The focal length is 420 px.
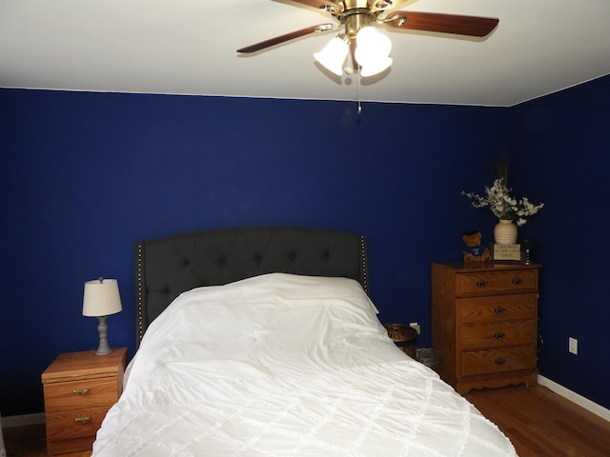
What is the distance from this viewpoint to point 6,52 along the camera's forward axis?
2.13m

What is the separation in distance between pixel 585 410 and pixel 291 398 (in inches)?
94.7

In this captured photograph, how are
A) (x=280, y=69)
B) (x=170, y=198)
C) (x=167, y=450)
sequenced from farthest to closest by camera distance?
(x=170, y=198) > (x=280, y=69) > (x=167, y=450)

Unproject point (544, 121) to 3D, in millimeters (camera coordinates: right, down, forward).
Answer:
(1885, -843, 3264)

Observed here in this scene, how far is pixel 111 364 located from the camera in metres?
2.57

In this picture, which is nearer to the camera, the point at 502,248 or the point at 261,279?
the point at 261,279

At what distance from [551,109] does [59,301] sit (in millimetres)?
3858

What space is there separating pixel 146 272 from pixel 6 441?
1342 millimetres

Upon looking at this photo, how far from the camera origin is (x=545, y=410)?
9.64 feet

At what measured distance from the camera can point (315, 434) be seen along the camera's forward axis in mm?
1508

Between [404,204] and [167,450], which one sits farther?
[404,204]

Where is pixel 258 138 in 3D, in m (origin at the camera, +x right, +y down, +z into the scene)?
(-0.35, -0.67, 3.11)

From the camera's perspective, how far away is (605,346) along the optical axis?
283 centimetres

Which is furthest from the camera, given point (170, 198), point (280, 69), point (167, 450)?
point (170, 198)

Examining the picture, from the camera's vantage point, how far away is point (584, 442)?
2572 millimetres

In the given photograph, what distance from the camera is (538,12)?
1.80 metres

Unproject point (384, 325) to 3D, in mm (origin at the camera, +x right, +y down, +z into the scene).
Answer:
(628, 764, 3277)

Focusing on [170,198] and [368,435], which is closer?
[368,435]

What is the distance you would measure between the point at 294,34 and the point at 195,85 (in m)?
1.52

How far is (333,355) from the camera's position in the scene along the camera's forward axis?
89.5 inches

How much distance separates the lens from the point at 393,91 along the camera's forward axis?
9.98ft

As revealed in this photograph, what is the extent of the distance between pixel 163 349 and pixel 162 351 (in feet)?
0.07

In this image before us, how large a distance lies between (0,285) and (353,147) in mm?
2653
